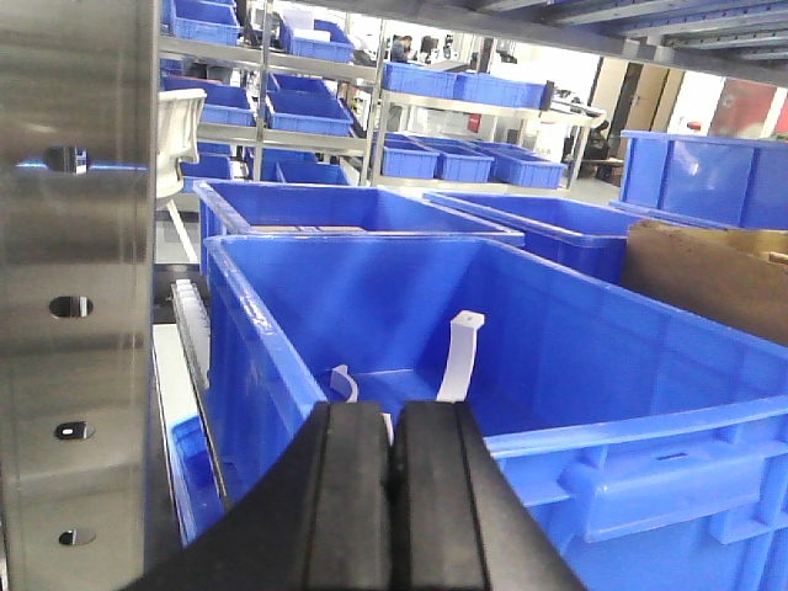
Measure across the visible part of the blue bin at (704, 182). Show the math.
True size ≈ 15.1 cm
Opposite edges: (702, 218), (708, 137)
Size in pixels = √((708 - 702)² + (218 - 137)²) = 81 px
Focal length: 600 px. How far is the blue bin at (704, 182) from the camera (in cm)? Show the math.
Depth = focal length · true size / size in pixels = 600 · 15.1 / 81 = 111.9 cm
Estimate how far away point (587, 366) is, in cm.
52.8
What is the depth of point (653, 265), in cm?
74.3
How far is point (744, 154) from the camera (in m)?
1.075
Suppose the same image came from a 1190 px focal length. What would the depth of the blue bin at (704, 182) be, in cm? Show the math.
Depth = focal length · true size / size in pixels = 1190 · 15.1 / 81 = 221.8 cm
